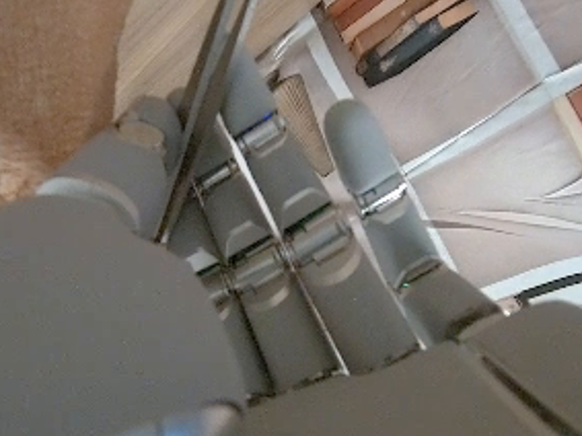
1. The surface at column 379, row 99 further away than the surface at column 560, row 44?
Yes.
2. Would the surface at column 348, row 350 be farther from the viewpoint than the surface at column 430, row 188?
No.
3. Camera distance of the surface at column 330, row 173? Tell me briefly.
59.2 centimetres, roughly.
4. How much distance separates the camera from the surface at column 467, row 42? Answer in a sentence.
I'd say 48.4 centimetres.
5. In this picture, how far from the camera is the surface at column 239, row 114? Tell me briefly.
About 12.8 centimetres.
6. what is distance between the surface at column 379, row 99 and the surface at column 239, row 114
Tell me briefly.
~42.4 centimetres
